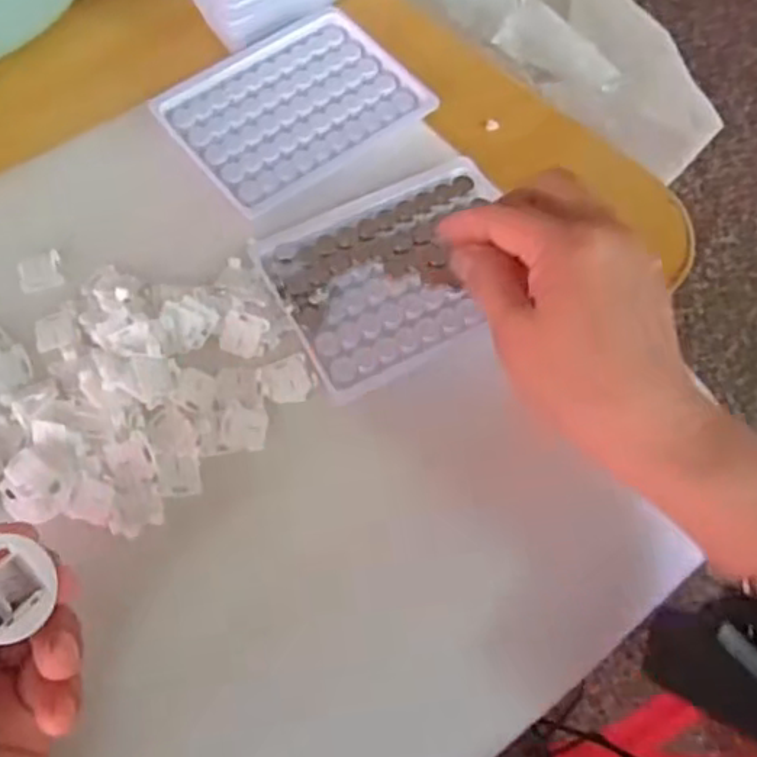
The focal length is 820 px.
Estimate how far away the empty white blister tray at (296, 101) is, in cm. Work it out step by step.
Edge pixels: (196, 163), (385, 50)
Physical size ≈ 12.1 cm
Size in pixels = √((385 - 196)² + (163 - 50)²) = 220 px
Depth = focal length × physical size / size in pixels = 820 × 12.1 / 220 = 45.1 cm
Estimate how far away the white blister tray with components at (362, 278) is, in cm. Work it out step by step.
Edge pixels: (278, 297), (497, 193)
Physical size ≈ 12.0 cm
Size in pixels = √((497 - 278)² + (297 - 193)²) = 242 px
Depth = focal length × physical size / size in pixels = 820 × 12.0 / 242 = 40.7 cm
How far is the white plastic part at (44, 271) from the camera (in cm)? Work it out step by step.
Edge pixels: (18, 278), (62, 266)
Physical size ≈ 2.3 cm
Size in pixels = √((62 - 18)² + (278 - 266)²) = 46 px
Depth = focal length × physical size / size in pixels = 820 × 2.3 / 46 = 41.0 cm
